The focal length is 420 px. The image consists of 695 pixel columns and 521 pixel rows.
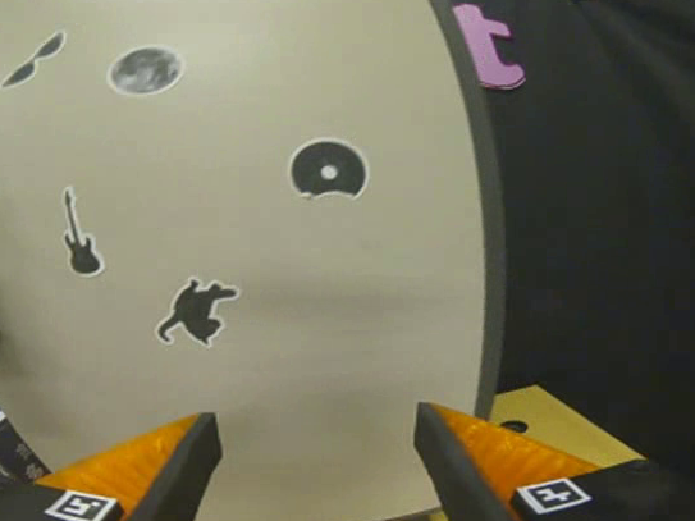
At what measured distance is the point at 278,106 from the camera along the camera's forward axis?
0.833 feet

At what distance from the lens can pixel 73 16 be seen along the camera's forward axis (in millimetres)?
216

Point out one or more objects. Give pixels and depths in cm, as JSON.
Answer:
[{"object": "cabinet door", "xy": [237, 220], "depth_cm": 26.3}, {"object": "tall light-grey cabinet", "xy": [248, 309], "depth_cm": 27.6}, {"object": "guitar", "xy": [86, 259], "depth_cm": 25.2}, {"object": "disc", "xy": [328, 168], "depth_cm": 26.5}, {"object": "moon", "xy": [145, 71], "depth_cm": 23.6}]

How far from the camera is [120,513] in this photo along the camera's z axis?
72 mm

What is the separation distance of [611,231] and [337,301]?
0.86 m

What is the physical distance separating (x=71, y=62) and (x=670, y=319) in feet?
3.91

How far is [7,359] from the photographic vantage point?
0.25 meters

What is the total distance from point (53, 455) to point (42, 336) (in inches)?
5.96

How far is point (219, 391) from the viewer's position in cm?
28.7

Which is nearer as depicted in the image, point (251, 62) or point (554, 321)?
point (251, 62)

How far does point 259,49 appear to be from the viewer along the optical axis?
0.24m

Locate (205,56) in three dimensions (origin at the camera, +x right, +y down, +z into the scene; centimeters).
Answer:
(-9.2, -16.0, 24.1)

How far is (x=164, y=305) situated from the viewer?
0.876 feet

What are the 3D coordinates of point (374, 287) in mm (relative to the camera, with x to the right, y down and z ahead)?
(19, 21, 285)

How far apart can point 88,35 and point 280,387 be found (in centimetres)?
33.9

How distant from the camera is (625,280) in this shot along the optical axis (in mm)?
880

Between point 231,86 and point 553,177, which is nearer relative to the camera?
point 231,86
